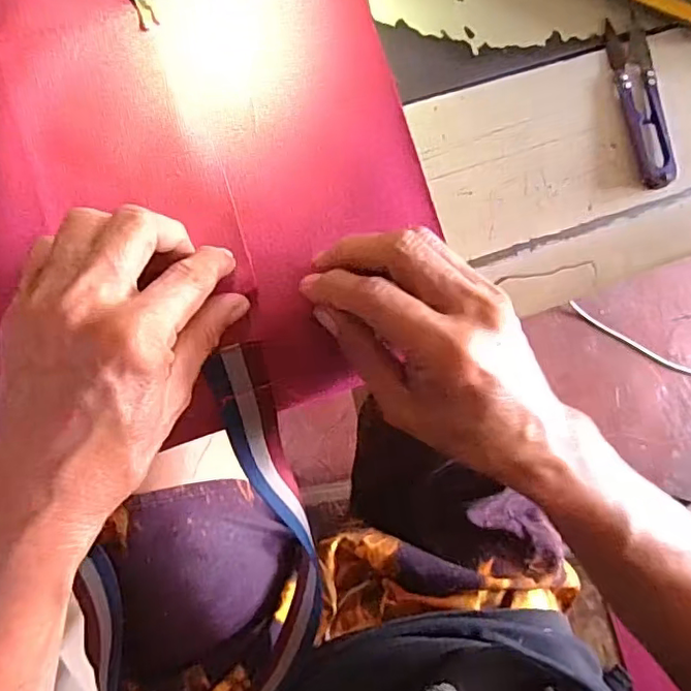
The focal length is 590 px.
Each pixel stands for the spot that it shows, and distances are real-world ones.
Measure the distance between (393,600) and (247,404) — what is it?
220 mm

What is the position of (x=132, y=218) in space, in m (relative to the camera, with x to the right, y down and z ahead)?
(-0.084, -0.050, 0.231)

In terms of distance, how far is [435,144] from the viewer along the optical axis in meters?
0.314

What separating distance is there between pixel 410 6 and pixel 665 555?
31.5cm

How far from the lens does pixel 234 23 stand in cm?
30.2

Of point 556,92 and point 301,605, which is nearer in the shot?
point 556,92

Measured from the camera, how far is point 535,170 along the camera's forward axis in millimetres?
321

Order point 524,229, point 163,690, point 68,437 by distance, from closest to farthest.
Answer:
1. point 68,437
2. point 524,229
3. point 163,690

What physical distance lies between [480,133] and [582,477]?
0.606 feet

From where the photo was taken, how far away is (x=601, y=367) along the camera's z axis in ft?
3.702

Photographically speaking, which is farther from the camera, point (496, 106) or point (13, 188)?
point (496, 106)

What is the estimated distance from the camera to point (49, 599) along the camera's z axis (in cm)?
22.3

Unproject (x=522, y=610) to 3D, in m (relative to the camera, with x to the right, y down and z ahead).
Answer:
(0.127, 0.190, 0.432)

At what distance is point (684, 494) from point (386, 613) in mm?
935

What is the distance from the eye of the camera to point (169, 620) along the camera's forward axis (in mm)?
382

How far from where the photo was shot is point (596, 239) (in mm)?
327

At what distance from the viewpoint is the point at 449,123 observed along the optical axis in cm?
31.7

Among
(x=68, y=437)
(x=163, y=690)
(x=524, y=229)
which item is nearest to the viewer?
(x=68, y=437)

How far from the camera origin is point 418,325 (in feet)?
0.785

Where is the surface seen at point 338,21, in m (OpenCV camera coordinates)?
(-0.004, -0.174, 0.312)

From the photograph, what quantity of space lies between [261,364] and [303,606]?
178 millimetres

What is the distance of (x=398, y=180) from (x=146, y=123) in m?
0.131

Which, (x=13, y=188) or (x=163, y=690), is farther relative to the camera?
(x=163, y=690)
